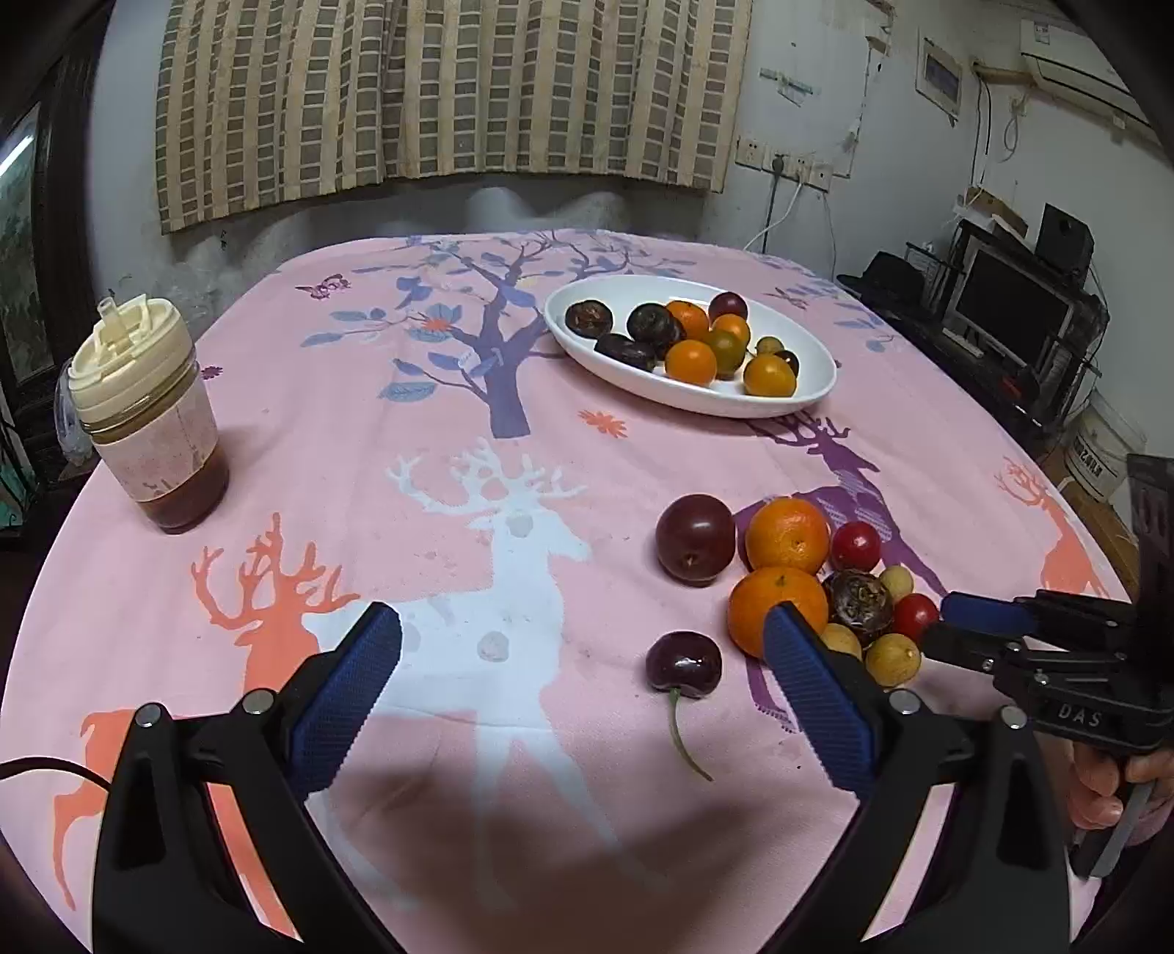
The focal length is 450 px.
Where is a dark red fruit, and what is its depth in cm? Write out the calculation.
Location: (695, 531)
Edge pixels: (695, 494), (695, 583)
Apparent span = 583 - 494 = 89 px
Real span ≈ 4.0 cm
Depth = focal length * real span / apparent span = 450 * 4.0 / 89 = 20.2 cm
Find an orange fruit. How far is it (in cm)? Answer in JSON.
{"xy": [768, 588], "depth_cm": 16.8}
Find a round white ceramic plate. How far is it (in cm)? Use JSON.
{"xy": [621, 293], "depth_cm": 43.2}
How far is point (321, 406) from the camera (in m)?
0.276
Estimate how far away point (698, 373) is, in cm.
29.9
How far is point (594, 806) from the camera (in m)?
0.128
